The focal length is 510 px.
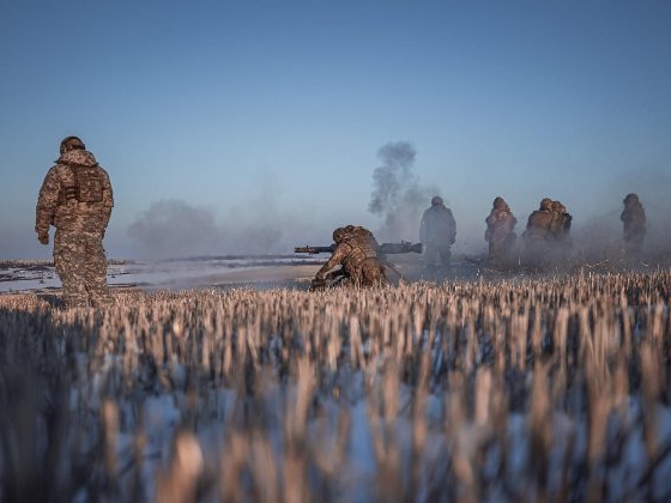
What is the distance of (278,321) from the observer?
3750mm

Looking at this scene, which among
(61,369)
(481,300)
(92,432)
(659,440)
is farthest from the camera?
(481,300)

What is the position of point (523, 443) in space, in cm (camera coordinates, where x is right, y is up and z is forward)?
(53, -55, 147)

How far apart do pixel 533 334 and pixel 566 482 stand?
1.47 metres

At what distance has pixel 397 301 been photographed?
4965mm

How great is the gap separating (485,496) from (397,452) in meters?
0.29

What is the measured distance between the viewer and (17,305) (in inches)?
347

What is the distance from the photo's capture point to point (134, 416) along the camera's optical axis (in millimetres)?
1879

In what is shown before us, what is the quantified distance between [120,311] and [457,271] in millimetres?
17258

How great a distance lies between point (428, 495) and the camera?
44.3 inches

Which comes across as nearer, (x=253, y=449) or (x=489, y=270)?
(x=253, y=449)

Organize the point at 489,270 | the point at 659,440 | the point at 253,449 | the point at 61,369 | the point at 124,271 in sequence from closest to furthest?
1. the point at 253,449
2. the point at 659,440
3. the point at 61,369
4. the point at 489,270
5. the point at 124,271

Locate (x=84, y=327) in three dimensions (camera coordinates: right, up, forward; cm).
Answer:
(-182, -55, 368)

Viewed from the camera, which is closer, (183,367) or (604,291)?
(183,367)

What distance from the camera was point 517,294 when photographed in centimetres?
540

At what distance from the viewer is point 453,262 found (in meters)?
27.9

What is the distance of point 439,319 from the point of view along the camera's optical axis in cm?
356

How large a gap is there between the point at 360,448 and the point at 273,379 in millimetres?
654

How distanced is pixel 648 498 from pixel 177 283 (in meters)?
22.4

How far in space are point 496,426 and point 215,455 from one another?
2.26ft

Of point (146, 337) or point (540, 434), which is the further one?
point (146, 337)

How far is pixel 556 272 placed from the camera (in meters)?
16.1

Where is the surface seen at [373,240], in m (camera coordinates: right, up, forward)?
(0.74, 0.22, 10.01)
